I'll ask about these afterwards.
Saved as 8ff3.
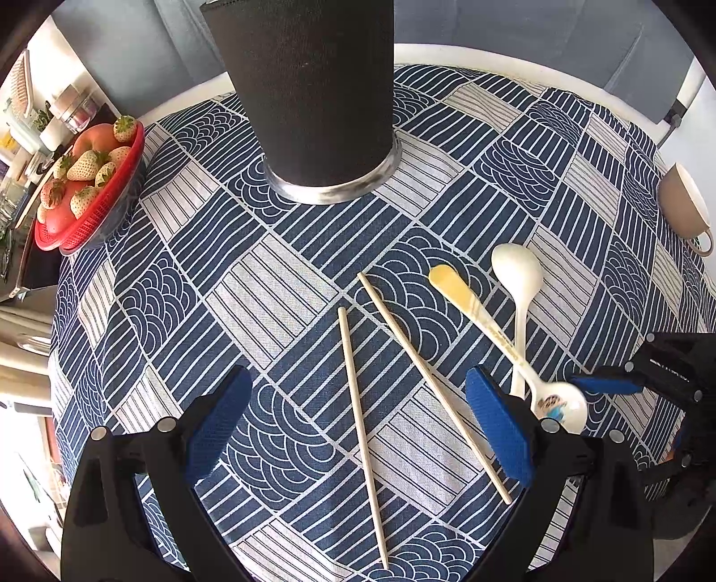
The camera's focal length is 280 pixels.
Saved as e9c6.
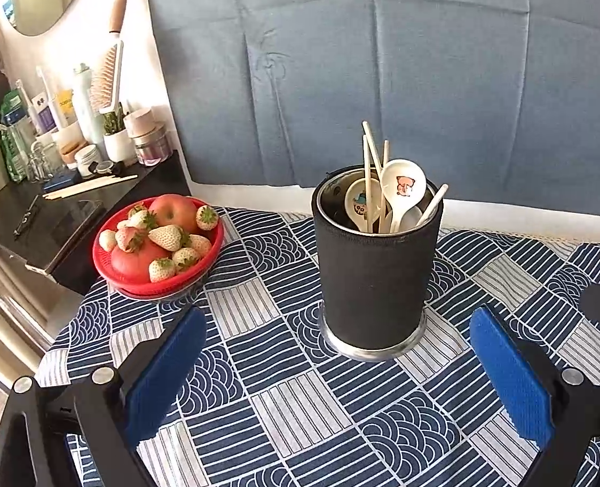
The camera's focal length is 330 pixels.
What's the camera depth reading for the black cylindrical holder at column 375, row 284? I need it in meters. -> 0.248 m
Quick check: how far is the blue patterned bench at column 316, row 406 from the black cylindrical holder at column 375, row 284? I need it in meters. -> 0.138 m
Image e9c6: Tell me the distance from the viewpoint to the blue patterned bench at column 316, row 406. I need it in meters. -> 0.287 m
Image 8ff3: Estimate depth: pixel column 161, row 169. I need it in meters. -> 0.229 m
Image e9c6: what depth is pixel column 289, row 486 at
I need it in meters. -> 0.229 m
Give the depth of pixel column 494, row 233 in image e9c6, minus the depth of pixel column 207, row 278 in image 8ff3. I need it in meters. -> 0.234 m
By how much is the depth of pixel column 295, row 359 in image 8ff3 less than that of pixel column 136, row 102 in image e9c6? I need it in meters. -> 0.391 m
